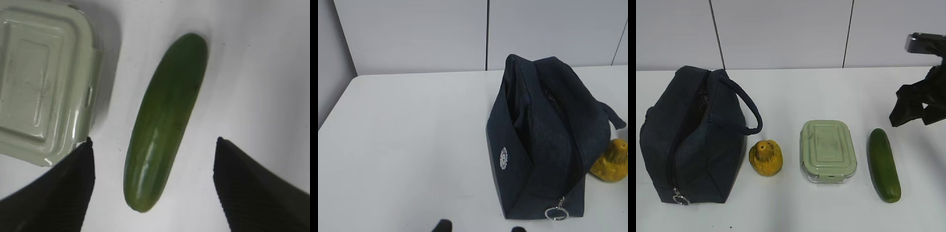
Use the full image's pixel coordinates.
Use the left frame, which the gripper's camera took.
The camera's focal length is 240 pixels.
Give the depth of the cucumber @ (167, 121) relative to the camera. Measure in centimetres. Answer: Approximately 22.0 centimeters
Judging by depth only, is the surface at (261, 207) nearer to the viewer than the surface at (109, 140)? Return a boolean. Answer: True
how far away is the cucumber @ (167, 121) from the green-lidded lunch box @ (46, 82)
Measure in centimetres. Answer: Approximately 11.6 centimeters
